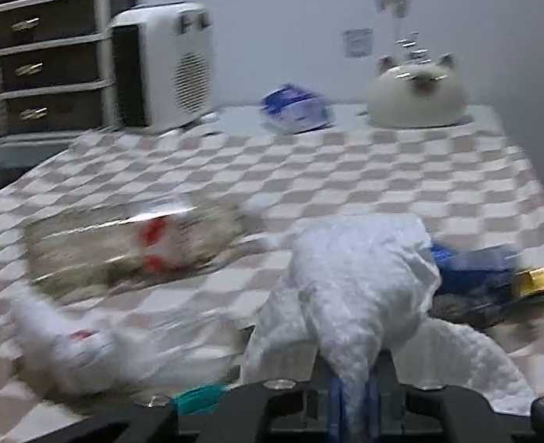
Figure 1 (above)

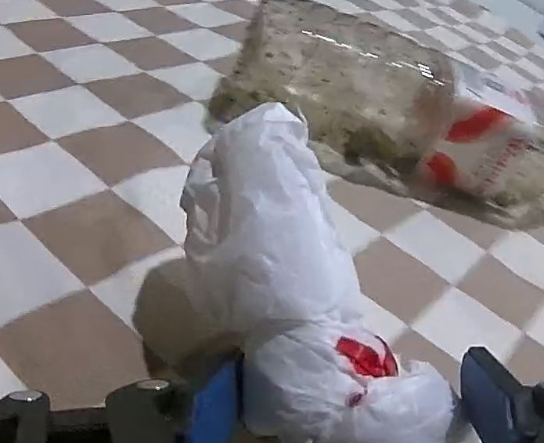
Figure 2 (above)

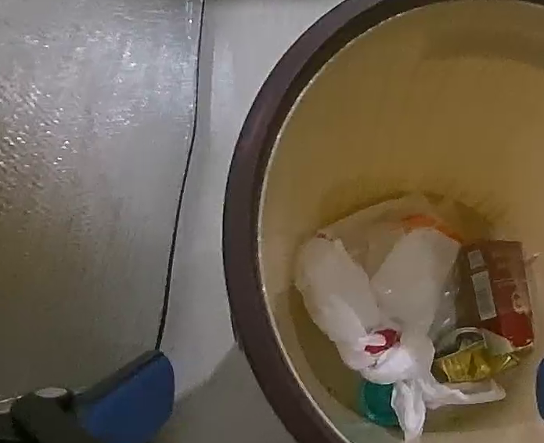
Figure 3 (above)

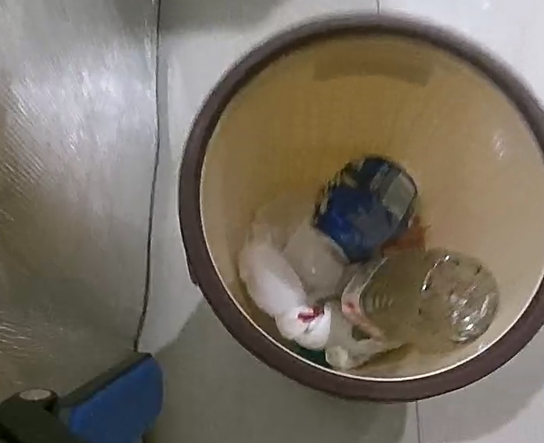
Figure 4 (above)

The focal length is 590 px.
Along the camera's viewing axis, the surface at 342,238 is 51.2cm out.
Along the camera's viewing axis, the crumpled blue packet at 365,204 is 52.1cm out.
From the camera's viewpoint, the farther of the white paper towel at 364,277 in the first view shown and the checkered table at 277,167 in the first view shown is the checkered table.
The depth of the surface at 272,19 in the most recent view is 67.3cm.
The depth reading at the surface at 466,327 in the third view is 42.8cm.
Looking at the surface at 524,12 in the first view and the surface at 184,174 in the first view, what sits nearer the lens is the surface at 184,174 in the first view.
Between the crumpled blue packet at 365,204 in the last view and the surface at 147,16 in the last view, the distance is 31.9cm.
